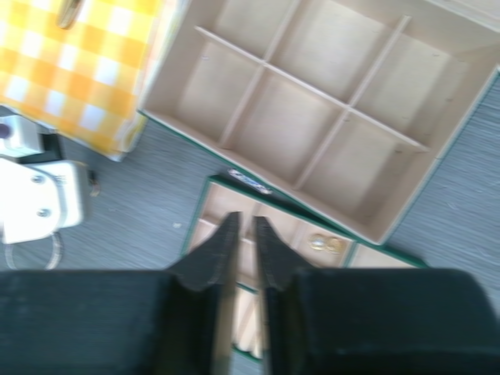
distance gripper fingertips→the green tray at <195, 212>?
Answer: Around 7.1 inches, I'd say.
